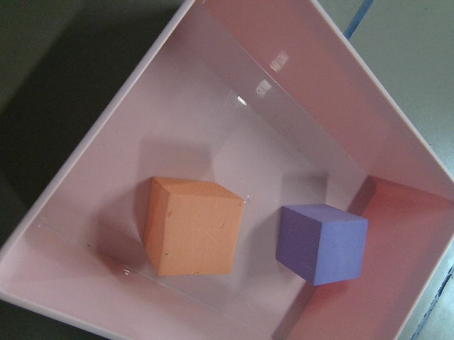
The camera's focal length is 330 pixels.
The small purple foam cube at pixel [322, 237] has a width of eight centimetres.
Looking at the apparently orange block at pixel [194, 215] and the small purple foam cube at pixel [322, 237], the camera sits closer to the apparently orange block.
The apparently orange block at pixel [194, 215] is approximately eight centimetres in width.
